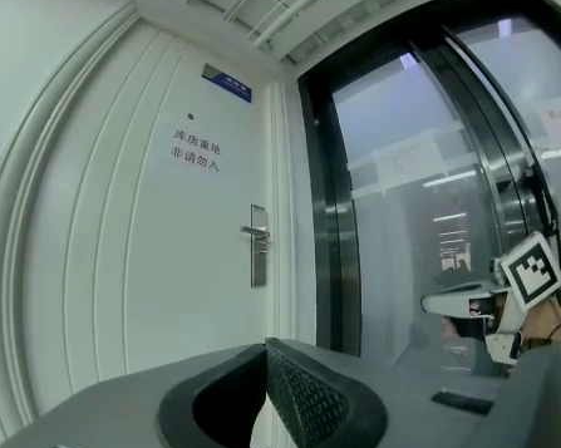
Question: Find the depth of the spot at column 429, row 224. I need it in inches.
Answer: 30.0 inches

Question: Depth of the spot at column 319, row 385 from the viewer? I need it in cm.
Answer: 6.0 centimeters

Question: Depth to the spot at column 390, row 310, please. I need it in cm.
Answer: 78.9 centimeters

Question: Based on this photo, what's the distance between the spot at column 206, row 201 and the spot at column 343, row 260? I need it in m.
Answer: 0.766 meters

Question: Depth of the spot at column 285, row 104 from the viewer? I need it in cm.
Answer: 113.9 centimeters

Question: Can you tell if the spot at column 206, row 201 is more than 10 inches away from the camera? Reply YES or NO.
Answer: YES

